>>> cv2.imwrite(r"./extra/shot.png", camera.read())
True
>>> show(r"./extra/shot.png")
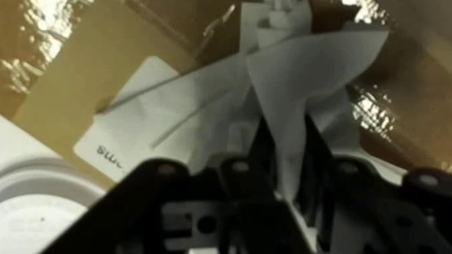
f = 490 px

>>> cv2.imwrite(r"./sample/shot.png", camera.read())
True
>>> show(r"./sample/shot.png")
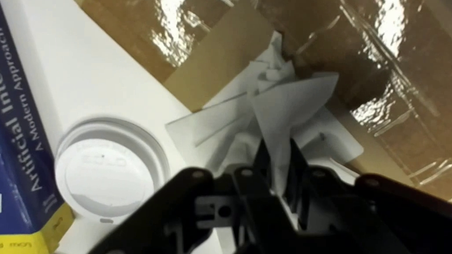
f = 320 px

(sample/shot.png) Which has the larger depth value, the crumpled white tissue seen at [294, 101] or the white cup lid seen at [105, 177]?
The white cup lid

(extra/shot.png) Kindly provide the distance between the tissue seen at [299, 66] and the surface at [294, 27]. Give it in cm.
1.2 cm

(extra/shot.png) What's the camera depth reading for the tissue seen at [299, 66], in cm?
15.1 cm

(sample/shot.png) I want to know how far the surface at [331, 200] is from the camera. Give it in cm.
10.2 cm

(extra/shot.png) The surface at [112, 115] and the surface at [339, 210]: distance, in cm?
8.6 cm

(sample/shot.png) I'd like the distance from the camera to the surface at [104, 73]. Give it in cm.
21.9 cm

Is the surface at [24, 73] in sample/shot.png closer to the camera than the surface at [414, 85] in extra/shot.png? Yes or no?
No

